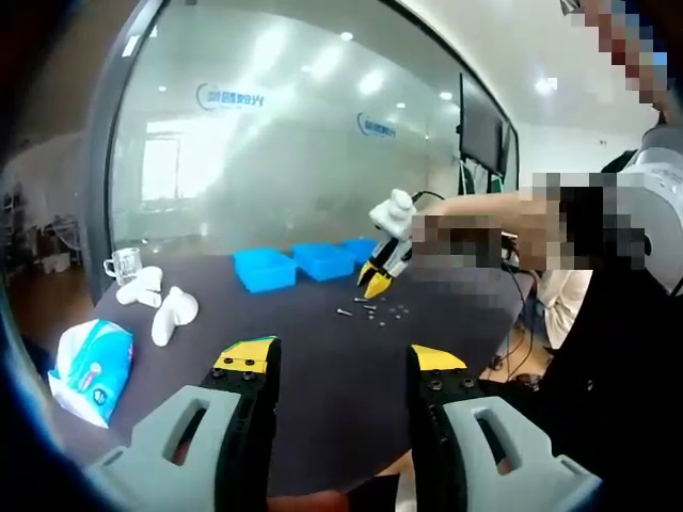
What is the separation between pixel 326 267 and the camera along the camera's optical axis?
1.744 ft

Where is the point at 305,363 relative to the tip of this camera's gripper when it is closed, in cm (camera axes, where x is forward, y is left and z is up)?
(13.0, 4.9, -9.4)

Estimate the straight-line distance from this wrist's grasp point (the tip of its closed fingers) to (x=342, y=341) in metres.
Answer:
0.20

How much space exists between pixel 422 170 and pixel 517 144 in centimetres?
283.4

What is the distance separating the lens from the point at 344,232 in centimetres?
95.4

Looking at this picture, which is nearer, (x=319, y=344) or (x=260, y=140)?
(x=319, y=344)

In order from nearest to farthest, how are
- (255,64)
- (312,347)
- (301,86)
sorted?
1. (312,347)
2. (255,64)
3. (301,86)

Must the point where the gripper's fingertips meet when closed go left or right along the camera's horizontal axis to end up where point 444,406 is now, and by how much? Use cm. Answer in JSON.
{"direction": "right", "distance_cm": 3.5}

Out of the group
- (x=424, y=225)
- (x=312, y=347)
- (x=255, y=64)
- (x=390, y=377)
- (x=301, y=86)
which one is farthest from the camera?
(x=301, y=86)

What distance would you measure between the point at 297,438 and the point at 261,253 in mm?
489

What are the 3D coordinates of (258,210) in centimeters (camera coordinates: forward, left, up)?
(71.3, 29.5, 12.5)

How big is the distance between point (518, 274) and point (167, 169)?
120.7 cm

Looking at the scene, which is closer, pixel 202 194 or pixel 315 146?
pixel 202 194

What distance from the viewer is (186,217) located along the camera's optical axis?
567 mm

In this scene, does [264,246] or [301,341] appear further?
[264,246]

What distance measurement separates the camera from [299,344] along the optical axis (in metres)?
0.29

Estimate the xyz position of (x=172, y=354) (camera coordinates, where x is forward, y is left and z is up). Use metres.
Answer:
(0.210, 0.234, -0.143)

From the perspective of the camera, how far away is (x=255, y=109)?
604mm

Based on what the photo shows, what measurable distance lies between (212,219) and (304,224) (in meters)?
0.34

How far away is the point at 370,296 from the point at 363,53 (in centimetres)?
105.9

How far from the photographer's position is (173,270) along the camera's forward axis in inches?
19.16

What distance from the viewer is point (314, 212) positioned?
84.5cm

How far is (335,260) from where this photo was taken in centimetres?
54.3

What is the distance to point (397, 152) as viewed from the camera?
1.03 meters

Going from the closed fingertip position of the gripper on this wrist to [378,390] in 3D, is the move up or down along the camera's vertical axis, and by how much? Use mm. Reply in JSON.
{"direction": "down", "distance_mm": 110}

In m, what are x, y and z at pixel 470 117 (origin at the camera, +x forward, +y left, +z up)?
(0.719, -0.510, 0.537)

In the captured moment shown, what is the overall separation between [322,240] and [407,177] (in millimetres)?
574
